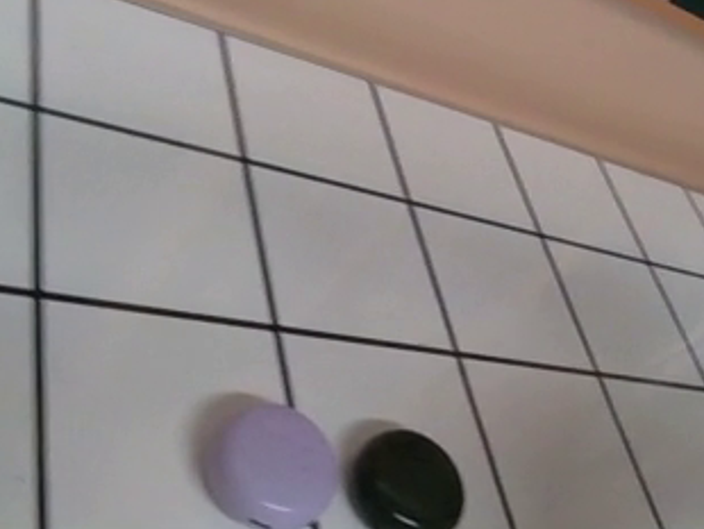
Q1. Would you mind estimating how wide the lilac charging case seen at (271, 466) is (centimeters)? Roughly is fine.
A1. approx. 5 centimetres

